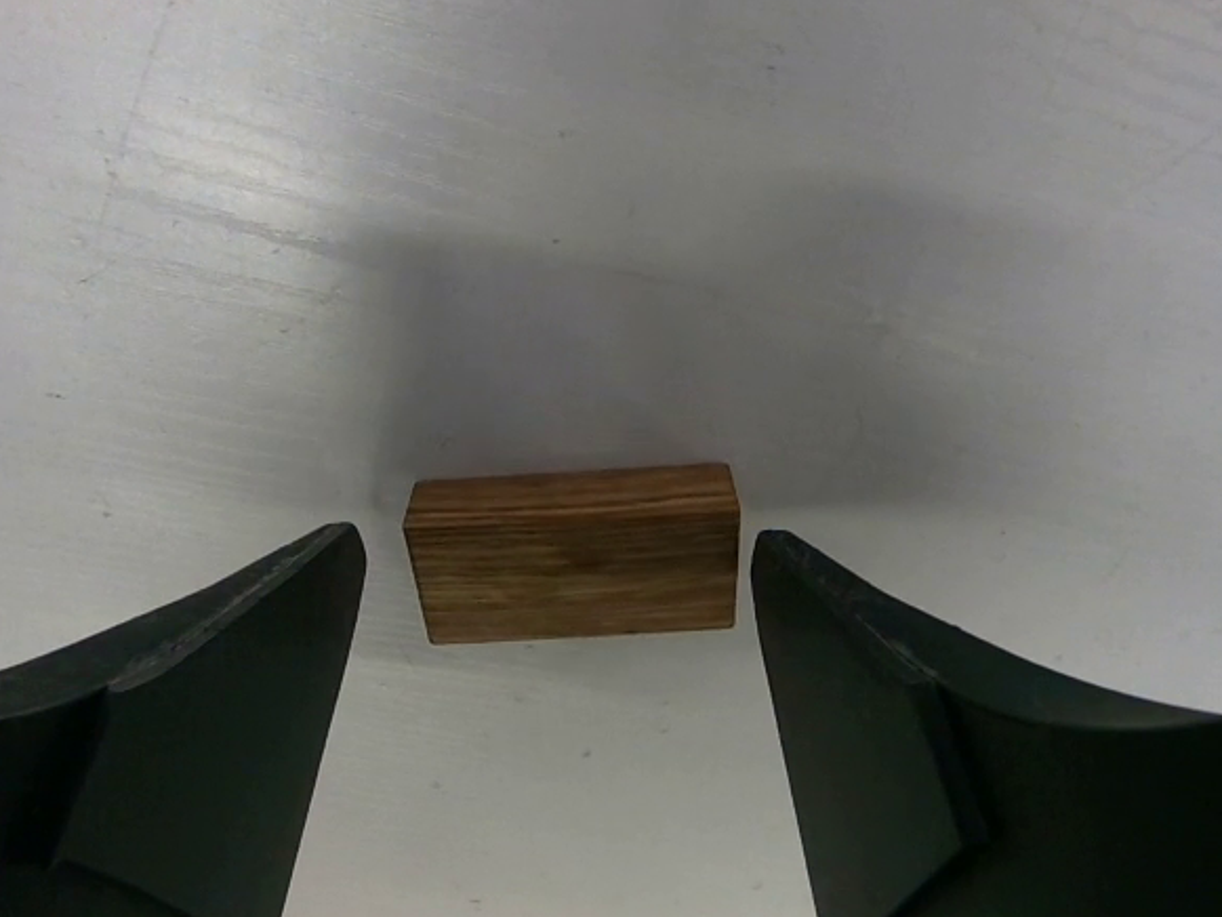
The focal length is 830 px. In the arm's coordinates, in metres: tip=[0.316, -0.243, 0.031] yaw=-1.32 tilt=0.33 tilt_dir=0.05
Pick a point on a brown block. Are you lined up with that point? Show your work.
Brown block: at (625, 552)
Going straight down, the gripper lands at: (556, 544)
Error right in the picture ≈ 0.012 m
Error up in the picture ≈ 0.000 m
Picture right, in the arm's axes = (cos(yaw), sin(yaw)) = (cos(-1.32), sin(-1.32)) = (0.248, -0.969)
Picture up, in the arm's axes = (-sin(yaw), cos(yaw)) = (0.969, 0.248)
Move = error right × picture right + error up × picture up = 0.012 × (0.248, -0.969) + 0.000 × (0.969, 0.248) = (0.003, -0.012) m
Goal = tip + move = (0.316, -0.243) + (0.003, -0.012) = (0.319, -0.255) m
Distance to move = √(0.003² + (-0.012)²) = 0.012 m
Lined up (within 0.02 m)? 0.012 < 0.02, so yes
